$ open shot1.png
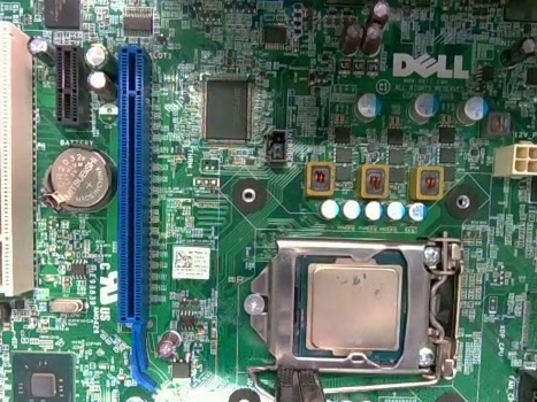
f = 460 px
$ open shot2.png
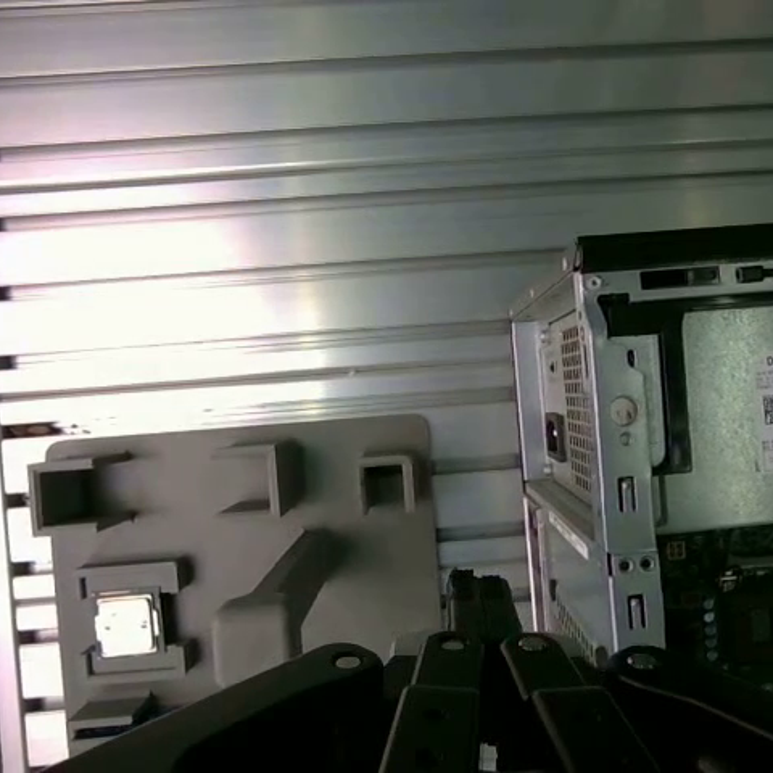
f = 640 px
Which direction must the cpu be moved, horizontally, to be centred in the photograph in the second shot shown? Right
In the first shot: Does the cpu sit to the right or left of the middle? Right
